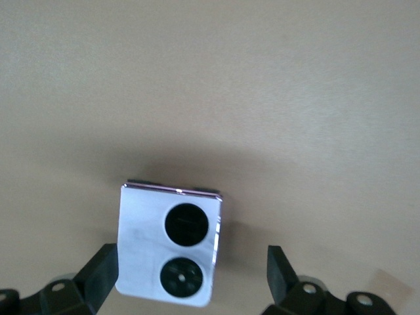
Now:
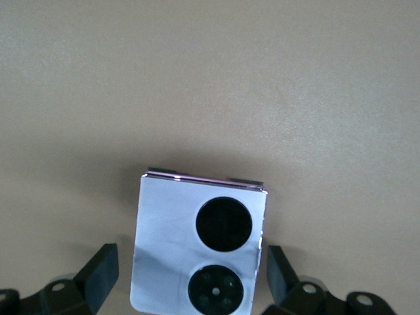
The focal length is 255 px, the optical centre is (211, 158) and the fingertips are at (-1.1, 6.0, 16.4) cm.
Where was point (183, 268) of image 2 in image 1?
[155, 259]
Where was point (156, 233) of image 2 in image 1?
[133, 231]
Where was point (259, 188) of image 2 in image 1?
[215, 195]
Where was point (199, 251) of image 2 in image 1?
[167, 246]
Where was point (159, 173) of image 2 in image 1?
[135, 184]
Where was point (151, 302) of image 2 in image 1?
[132, 286]
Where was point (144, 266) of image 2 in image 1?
[125, 258]
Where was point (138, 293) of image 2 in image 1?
[122, 279]
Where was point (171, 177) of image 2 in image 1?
[145, 187]
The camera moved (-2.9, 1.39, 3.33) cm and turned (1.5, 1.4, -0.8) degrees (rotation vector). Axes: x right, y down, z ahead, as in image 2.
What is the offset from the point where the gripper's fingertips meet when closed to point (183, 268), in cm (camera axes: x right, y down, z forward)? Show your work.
Match in image 1: (155, 259)
Lens distortion: small
Corrected for the turn = (155, 259) rotated by (-1.5, -1.4, 0.8) degrees = (146, 267)
Parallax in x = 146 - 183 = -37 px
Pixels from centre = 146 - 211 = -65 px
Depth = (focal length * move right - pixels from centre * move ahead) / parallax = (255 * (-2.9) - (-65) * 3.33) / (-37) = (-739.5 - (-216.45)) / (-37) = -523.05 / (-37) = 14.1 cm
Right of the camera = (x - centre x) * depth / focal length = (183 - 211) * 14.1 / 255 = -1.5 cm
Down from the camera = (y - centre y) * depth / focal length = (268 - 158) * 14.1 / 255 = 6.1 cm
From the fingertips = (right, down, depth) - fingertips = (-1.5, 6.1, 14.1) - (-1.1, 6.0, 16.4) = (-0.4, 0.1, -2.3) cm
Between the fingers? yes
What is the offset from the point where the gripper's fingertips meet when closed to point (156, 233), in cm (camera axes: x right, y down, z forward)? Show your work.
Match in image 1: (133, 231)
Lens distortion: small
Corrected for the turn = (133, 231) rotated by (-1.5, -1.4, 0.8) degrees = (124, 238)
Parallax in x = 124 - 156 = -32 px
Pixels from centre = 124 - 211 = -87 px
Depth = (focal length * move right - pixels from centre * move ahead) / parallax = (255 * (-2.9) - (-87) * 3.33) / (-32) = (-739.5 - (-289.71)) / (-32) = -449.79 / (-32) = 14.1 cm
Right of the camera = (x - centre x) * depth / focal length = (156 - 211) * 14.1 / 255 = -3.0 cm
Down from the camera = (y - centre y) * depth / focal length = (233 - 158) * 14.1 / 255 = 4.1 cm
From the fingertips = (right, down, depth) - fingertips = (-3.0, 4.1, 14.1) - (-1.1, 6.0, 16.4) = (-1.9, -1.9, -2.3) cm
Between the fingers? no
